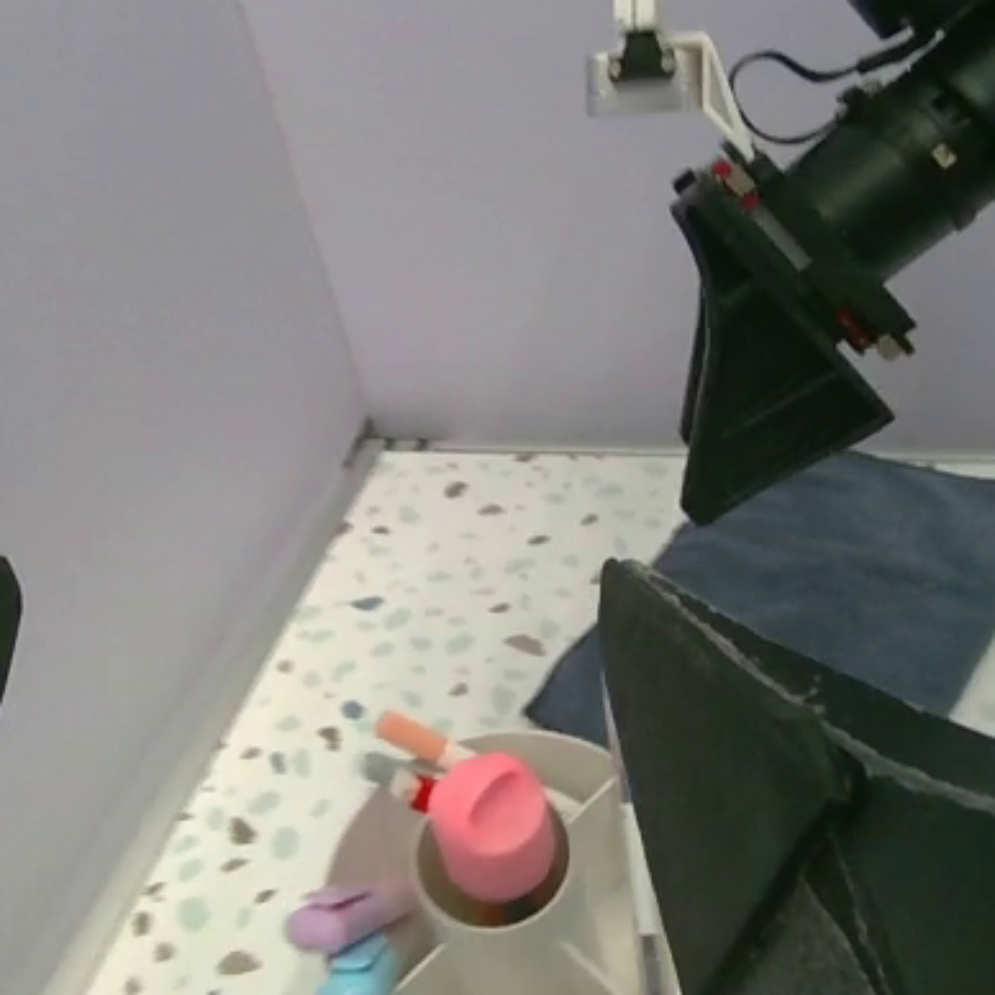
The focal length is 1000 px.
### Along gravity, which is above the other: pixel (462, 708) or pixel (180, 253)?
Pixel (180, 253)

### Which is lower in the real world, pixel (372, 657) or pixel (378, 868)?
Pixel (372, 657)

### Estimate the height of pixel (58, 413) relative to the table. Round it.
Roughly 22 centimeters

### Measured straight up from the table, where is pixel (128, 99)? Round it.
Roughly 34 centimeters

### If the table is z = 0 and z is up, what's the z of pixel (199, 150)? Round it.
Roughly 28 centimeters

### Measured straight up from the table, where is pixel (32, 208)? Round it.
Roughly 32 centimeters

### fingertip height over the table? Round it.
Roughly 36 centimeters

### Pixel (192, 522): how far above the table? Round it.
Roughly 9 centimeters

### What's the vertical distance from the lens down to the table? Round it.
Roughly 46 centimeters

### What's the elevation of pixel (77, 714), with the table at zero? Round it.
Roughly 8 centimeters

